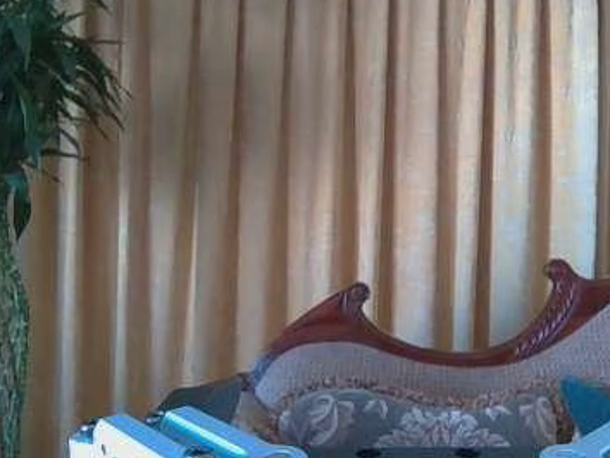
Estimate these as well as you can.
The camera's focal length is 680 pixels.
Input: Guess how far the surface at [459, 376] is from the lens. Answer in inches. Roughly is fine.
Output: Around 69 in.
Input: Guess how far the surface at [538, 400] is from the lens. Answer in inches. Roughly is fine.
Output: Around 64 in.
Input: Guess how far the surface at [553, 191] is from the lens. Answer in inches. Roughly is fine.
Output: Around 91 in.
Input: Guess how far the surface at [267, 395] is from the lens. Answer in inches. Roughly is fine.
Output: Around 71 in.
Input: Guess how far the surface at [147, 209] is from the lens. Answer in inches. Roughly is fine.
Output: Around 97 in.
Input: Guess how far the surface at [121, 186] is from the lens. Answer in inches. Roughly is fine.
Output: Around 97 in.
